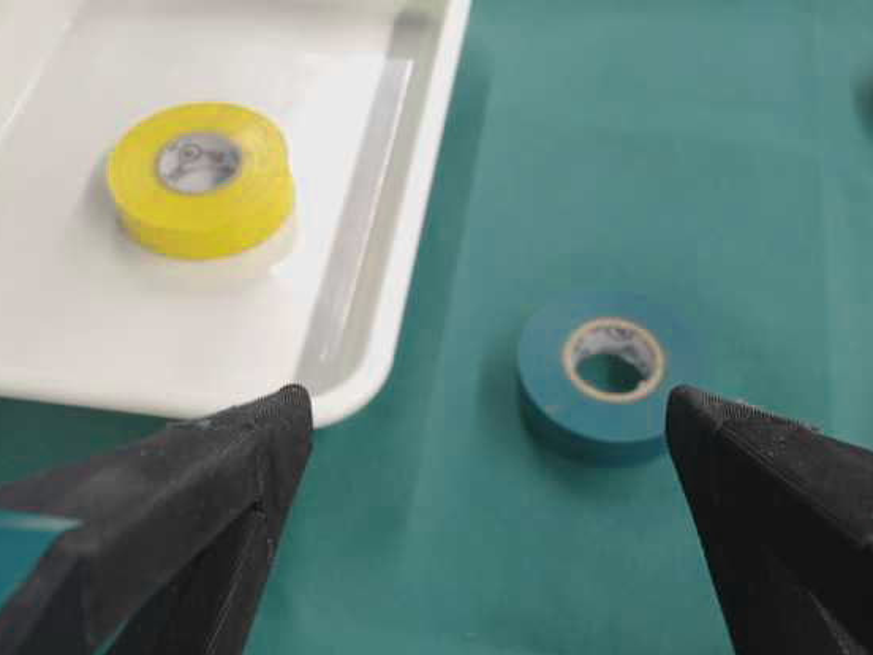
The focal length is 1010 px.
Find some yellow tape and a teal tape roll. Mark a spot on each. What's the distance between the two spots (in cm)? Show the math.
Yellow tape: pixel (201, 189), depth ≈ 41.9 cm
Teal tape roll: pixel (598, 426), depth ≈ 36.1 cm
Difference across the image ≈ 18.5 cm
Depth difference = 41.9 - 36.1 = 5.8 cm
Total distance = sqrt(difference across the image^2 + depth difference^2) = sqrt(18.5^2 + 5.8^2) = 19.4 cm
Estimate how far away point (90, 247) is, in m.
0.422
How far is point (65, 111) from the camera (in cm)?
46.9
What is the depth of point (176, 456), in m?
0.121
